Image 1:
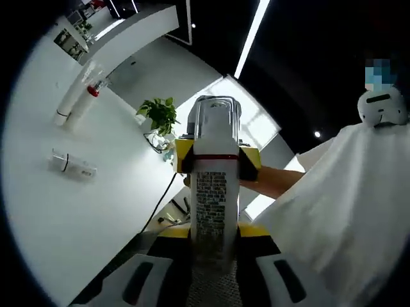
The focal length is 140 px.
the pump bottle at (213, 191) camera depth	0.08 m
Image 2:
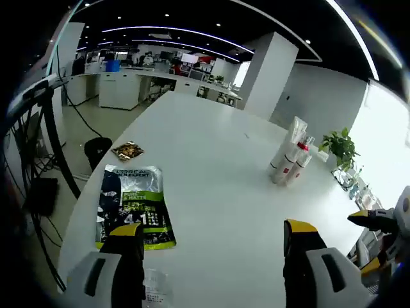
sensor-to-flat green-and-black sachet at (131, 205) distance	0.17 m
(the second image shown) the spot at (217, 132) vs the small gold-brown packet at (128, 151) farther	The spot at (217, 132)
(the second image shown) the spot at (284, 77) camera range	2.15 m
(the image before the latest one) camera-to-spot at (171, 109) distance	1.11 m
